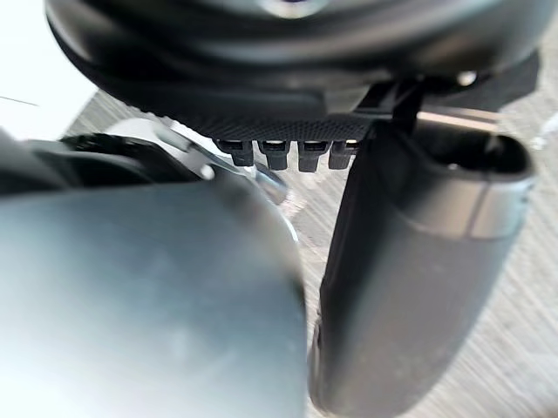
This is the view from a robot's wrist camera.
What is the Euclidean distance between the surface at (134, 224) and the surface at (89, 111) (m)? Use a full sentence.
In the real scene, the surface at (134, 224) and the surface at (89, 111) are separated by 0.672 meters, point to point.

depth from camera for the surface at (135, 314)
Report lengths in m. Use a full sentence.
The z-distance from the camera to the surface at (135, 314) is 0.070 meters.

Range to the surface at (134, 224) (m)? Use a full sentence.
The surface at (134, 224) has a depth from the camera of 0.081 meters.

